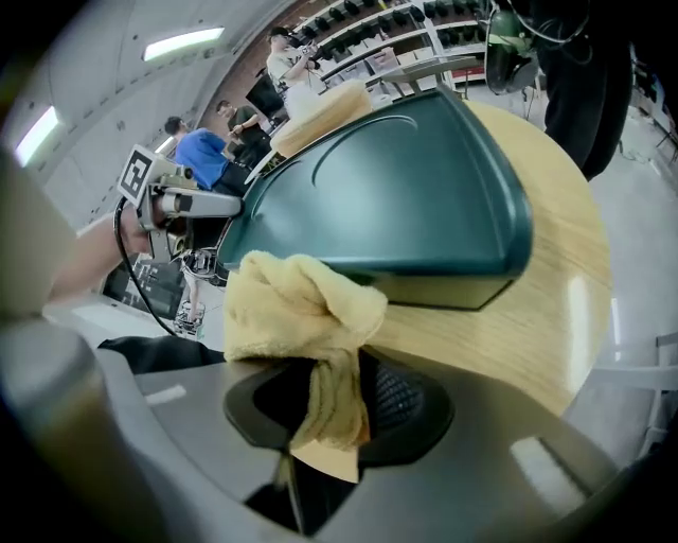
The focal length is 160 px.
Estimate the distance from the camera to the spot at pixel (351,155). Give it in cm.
approx. 11.7 centimeters

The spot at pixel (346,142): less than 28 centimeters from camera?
yes

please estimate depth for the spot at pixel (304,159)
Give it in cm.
approx. 14.7 centimeters

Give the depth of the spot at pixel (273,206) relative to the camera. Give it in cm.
approx. 14.6 centimeters

